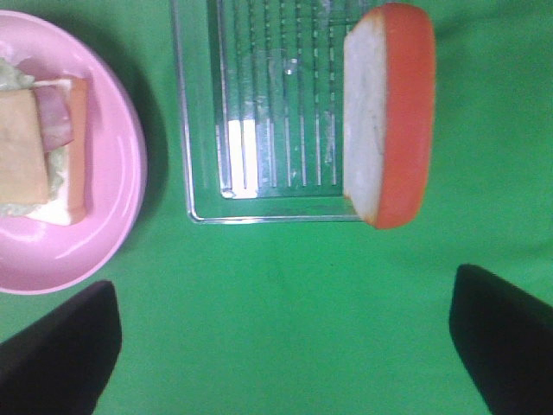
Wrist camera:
Robot, how far up or down in your own frame do you need to shift to line up with the bread slice at (389, 47) (inches)? -> up 2.5
Where does the bread slice at (389, 47) sit, left or right, with respect to the gripper? -> right
What's the distance from the claw tips to the plate at (45, 258) (inches)? -> 11.9
